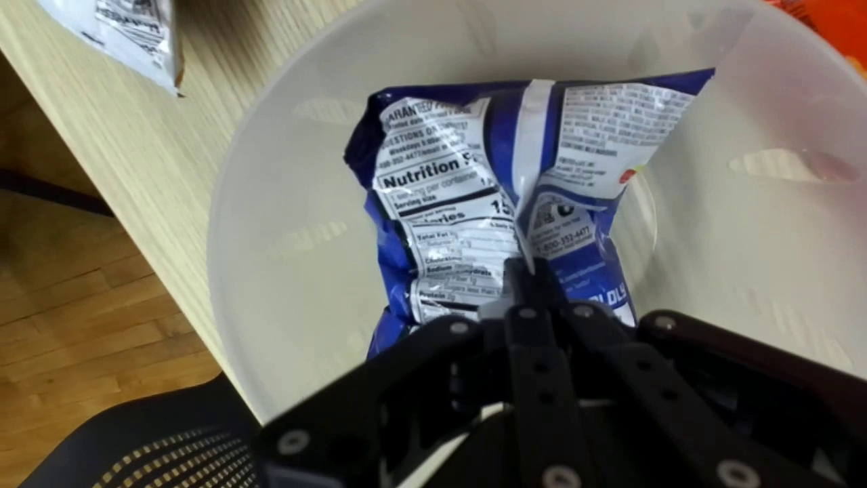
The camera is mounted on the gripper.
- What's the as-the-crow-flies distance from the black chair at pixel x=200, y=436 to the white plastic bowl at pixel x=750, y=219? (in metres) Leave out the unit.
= 0.593
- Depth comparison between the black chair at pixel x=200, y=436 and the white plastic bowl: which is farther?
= black chair
